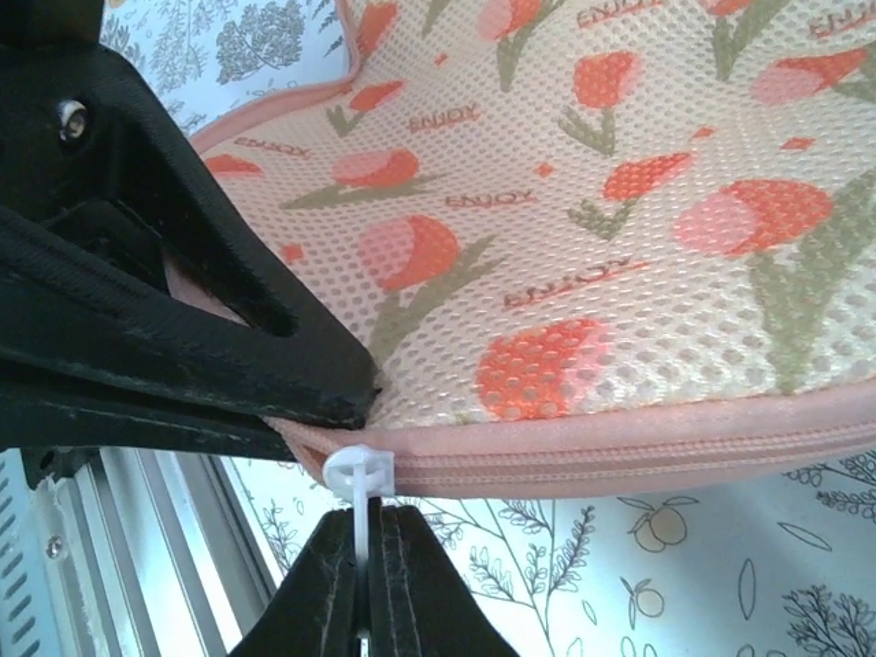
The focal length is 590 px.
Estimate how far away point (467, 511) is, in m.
0.185
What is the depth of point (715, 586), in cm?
14.7
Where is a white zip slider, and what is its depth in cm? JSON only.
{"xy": [359, 466], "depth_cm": 8.5}
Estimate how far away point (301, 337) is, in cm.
9.2
